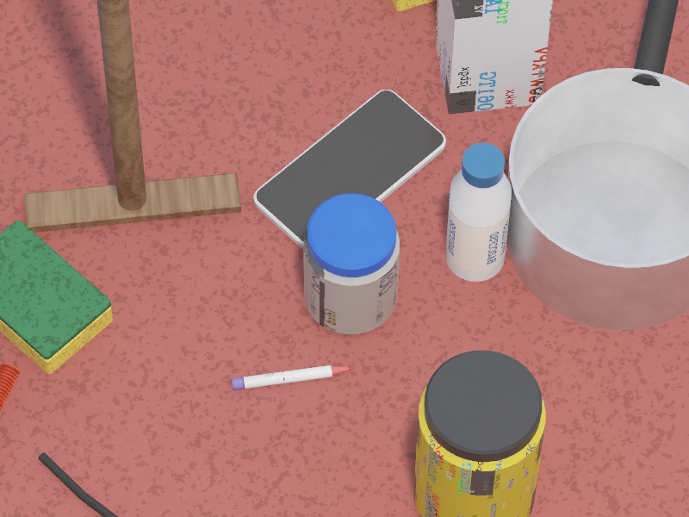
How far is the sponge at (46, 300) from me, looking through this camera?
about 2.23 metres
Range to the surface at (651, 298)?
about 2.21 metres
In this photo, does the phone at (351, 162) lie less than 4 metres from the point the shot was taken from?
yes
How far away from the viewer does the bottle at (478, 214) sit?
about 2.19 metres
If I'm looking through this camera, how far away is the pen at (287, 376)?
about 2.22 metres
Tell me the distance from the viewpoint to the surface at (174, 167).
about 2.32 metres
